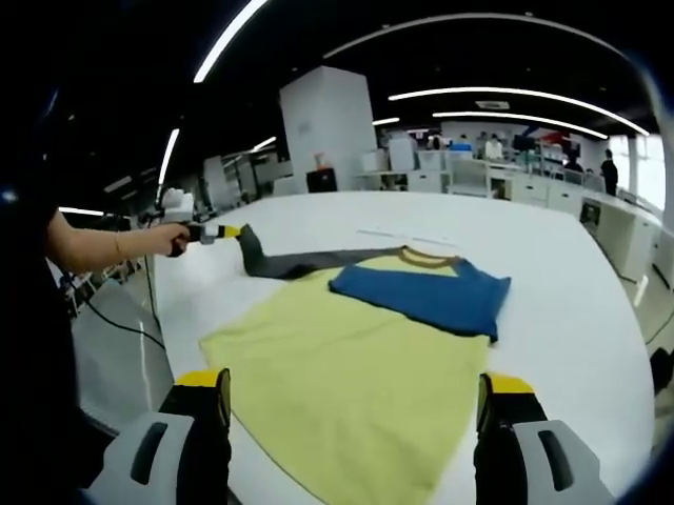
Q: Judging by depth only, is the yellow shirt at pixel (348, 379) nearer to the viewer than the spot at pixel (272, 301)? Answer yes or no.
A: Yes
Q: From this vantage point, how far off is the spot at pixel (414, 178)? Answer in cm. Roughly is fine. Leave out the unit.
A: 227
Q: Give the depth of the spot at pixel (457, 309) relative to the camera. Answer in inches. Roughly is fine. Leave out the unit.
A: 11
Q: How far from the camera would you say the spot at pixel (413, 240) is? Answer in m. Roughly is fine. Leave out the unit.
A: 0.53
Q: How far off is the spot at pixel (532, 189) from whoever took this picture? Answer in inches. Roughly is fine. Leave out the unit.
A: 60
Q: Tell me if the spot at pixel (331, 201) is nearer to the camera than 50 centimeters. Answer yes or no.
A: No
